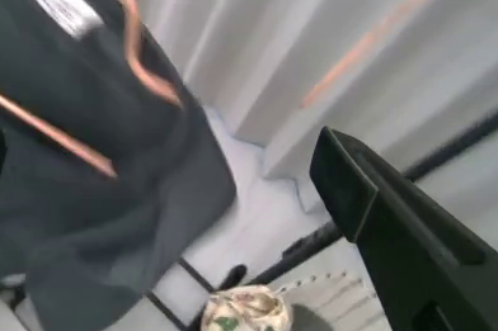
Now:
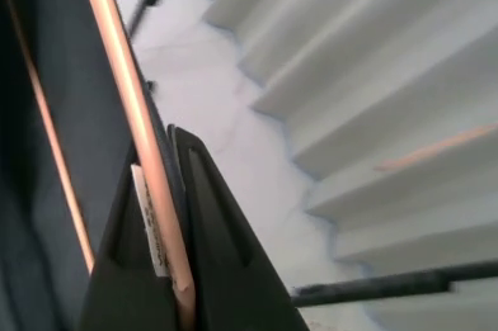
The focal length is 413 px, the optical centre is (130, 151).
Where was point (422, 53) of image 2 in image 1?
out of view
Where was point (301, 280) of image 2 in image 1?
[284, 243]
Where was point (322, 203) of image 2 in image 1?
[276, 164]
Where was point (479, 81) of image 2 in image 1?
[362, 6]
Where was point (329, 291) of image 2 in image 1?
[310, 239]
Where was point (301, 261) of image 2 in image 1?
[278, 225]
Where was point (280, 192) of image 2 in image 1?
[235, 168]
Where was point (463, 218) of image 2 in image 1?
[398, 130]
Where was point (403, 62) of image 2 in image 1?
[294, 12]
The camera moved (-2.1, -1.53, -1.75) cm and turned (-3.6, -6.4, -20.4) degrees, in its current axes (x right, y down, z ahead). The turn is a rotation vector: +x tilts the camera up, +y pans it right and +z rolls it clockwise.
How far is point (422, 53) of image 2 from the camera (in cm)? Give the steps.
Match in image 1: out of view, so can't triangulate
Estimated depth ≈ 102.4 cm
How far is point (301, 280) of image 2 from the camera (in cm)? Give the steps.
Match in image 1: (284, 243)
Lens distortion: small
With the camera's turn undone = (284, 243) rotated by (3.6, 6.4, 20.4) degrees = (296, 277)
Parallax in x = 296 - 301 = -5 px, too small to triangulate
Estimated depth ≈ 131.3 cm
